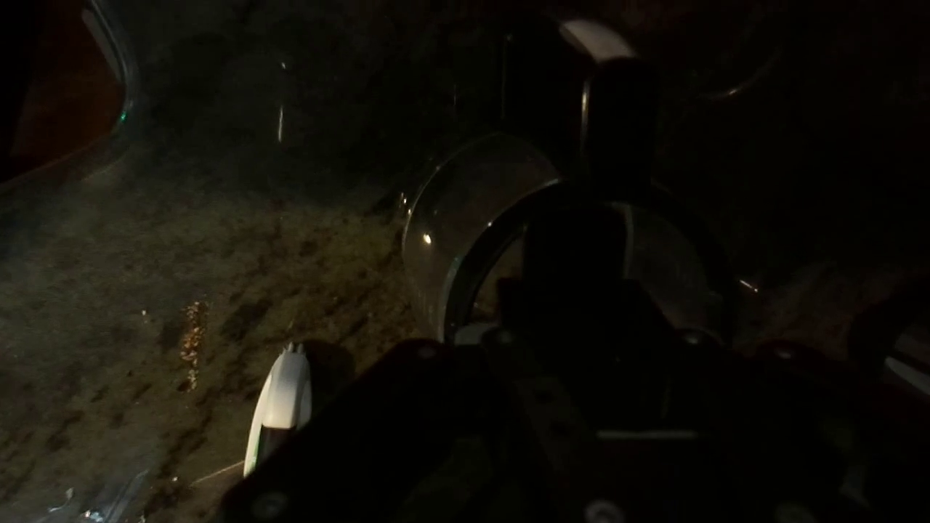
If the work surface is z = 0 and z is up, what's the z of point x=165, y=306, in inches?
roughly 0.0in

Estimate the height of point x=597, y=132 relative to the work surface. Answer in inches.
roughly 6.2in

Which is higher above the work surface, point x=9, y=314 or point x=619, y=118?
point x=619, y=118

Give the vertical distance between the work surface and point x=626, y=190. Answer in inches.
roughly 6.3in

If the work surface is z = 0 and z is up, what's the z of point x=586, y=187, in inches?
roughly 6.2in

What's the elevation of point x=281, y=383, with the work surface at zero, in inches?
roughly 1.9in

